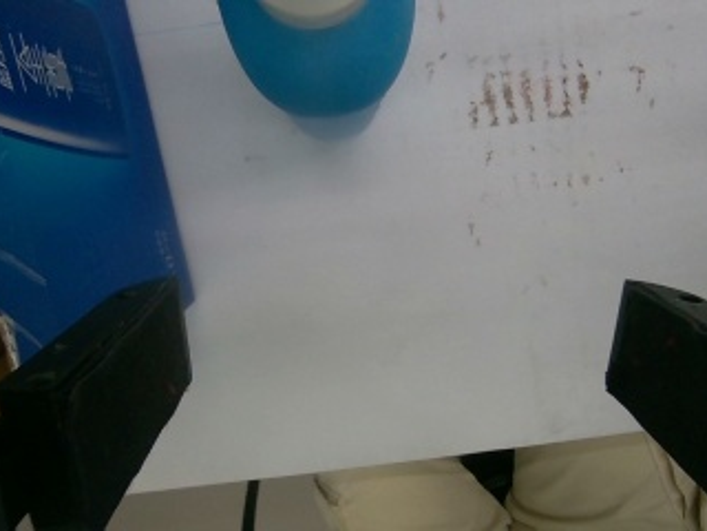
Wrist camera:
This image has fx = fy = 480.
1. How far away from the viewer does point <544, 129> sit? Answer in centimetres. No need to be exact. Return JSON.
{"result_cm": 29}
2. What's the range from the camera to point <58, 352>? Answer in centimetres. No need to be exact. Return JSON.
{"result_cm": 7}
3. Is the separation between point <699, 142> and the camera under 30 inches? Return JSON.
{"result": true}
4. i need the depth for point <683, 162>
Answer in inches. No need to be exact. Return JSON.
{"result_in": 12}
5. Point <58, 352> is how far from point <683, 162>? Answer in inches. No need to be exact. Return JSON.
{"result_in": 14}
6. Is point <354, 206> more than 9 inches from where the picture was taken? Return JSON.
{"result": true}
